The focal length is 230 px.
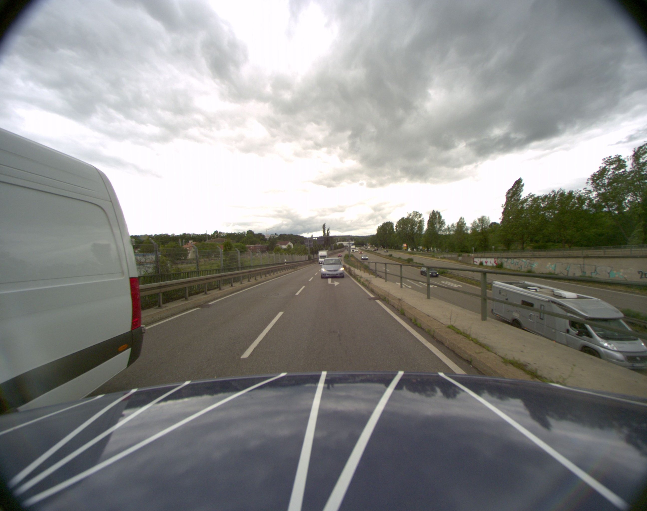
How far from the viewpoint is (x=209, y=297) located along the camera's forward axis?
9.80 m

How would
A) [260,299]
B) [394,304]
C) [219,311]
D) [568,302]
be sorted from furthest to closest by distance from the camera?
[568,302]
[260,299]
[219,311]
[394,304]

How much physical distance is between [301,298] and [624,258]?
39688 millimetres

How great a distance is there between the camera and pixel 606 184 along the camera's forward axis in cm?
3849

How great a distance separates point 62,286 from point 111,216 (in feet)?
2.94

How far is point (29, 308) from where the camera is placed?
5.53ft

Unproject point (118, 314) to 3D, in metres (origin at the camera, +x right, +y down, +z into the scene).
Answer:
(-2.15, 0.59, 2.37)

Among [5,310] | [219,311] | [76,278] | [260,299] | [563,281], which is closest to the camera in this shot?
[5,310]

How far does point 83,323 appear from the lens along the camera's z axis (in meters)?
2.03

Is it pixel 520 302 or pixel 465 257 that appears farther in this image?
pixel 465 257

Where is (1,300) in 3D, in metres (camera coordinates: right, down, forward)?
(-2.21, 0.29, 1.55)

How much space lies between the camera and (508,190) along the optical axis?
201 ft

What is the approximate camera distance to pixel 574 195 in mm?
39179

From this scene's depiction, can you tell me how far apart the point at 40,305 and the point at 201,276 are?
31.7 feet

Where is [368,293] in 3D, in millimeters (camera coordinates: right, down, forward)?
(1966, 1579, 10153)

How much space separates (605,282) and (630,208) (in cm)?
1508

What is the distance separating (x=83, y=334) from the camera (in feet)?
6.62

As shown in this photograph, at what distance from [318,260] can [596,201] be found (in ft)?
189

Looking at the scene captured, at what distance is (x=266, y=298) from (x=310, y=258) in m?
47.2

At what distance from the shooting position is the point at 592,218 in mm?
46130

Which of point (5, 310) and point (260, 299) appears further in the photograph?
point (260, 299)

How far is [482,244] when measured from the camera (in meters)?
72.7

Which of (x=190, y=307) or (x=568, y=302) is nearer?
(x=190, y=307)
